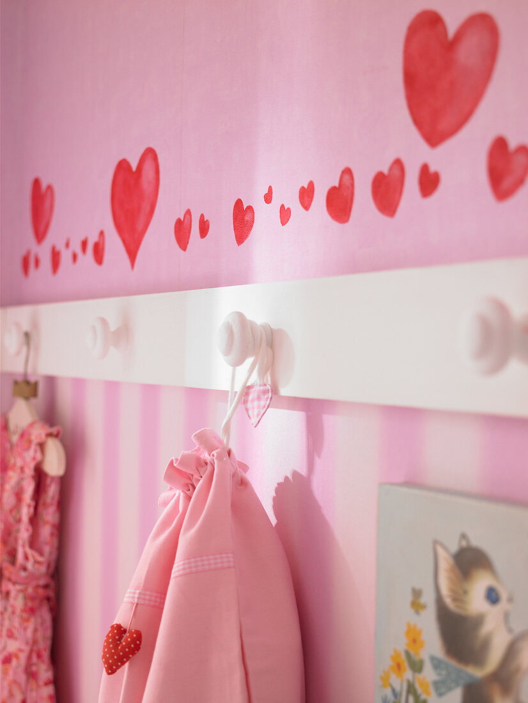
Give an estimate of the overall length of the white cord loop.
approx. 9.9 centimeters
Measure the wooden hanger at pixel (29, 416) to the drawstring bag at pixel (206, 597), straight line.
approx. 47.2 centimeters
